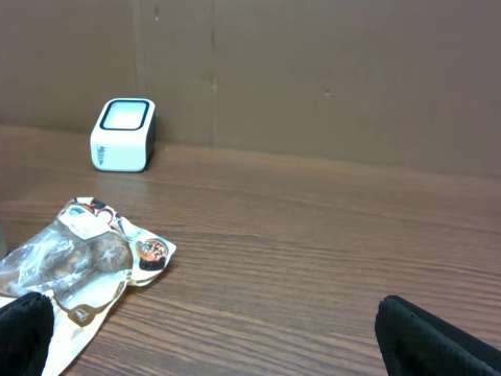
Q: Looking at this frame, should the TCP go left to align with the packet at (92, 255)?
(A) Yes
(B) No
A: A
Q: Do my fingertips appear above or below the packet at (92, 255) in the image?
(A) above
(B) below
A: B
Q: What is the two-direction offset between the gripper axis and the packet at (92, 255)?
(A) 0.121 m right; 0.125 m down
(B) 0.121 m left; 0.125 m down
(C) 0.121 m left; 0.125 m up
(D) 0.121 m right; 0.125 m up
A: B
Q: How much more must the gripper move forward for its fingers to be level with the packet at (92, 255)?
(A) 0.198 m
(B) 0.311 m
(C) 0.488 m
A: A
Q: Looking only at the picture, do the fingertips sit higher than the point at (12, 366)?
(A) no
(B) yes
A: B
